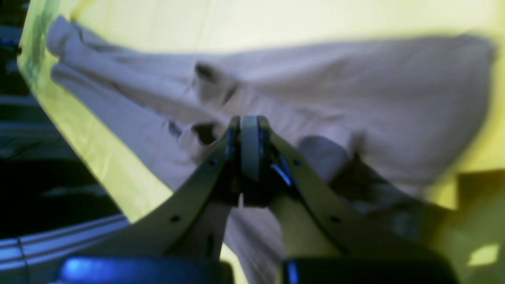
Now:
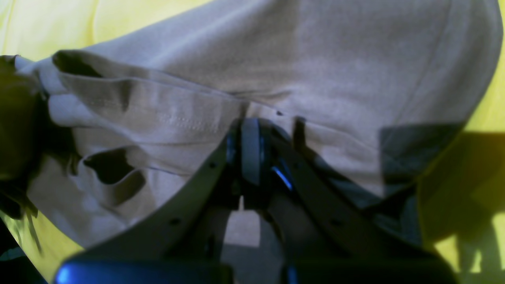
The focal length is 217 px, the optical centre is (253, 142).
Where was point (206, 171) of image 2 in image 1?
on the gripper
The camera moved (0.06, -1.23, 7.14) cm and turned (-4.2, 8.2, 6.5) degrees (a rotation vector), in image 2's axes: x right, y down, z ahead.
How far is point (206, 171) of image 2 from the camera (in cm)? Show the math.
Same point in image 1: it moves with the camera, so can't triangulate
Depth by eye ≈ 7.9 cm
